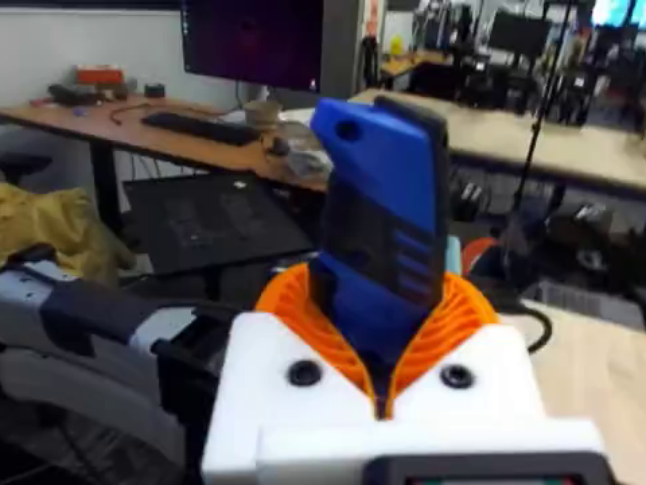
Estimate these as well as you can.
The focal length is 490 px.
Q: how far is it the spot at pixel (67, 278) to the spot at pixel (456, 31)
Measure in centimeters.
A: About 386.7 cm
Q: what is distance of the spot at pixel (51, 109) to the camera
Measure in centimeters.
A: About 194.5 cm
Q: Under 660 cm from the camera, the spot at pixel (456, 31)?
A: Yes
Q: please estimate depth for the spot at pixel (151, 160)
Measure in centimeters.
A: About 261.6 cm
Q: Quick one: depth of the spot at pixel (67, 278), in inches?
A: About 17.6 in
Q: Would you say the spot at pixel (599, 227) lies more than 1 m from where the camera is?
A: Yes
